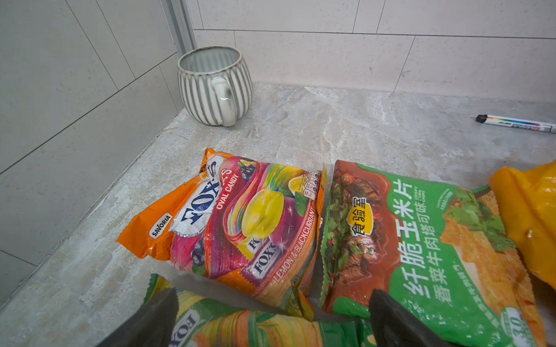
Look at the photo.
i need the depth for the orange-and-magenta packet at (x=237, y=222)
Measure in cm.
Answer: Around 15.7 centimetres
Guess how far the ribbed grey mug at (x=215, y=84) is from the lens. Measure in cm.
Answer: Around 24.9 centimetres
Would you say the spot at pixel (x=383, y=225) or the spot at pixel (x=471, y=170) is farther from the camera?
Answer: The spot at pixel (x=471, y=170)
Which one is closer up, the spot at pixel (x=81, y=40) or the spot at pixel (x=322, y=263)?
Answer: The spot at pixel (x=322, y=263)
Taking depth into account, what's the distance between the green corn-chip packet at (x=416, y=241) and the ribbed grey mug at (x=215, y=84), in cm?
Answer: Around 25.2 centimetres
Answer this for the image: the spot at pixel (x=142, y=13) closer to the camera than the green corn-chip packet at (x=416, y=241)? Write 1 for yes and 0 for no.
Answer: 0
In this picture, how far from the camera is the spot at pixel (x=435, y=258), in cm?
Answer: Around 14.4 centimetres
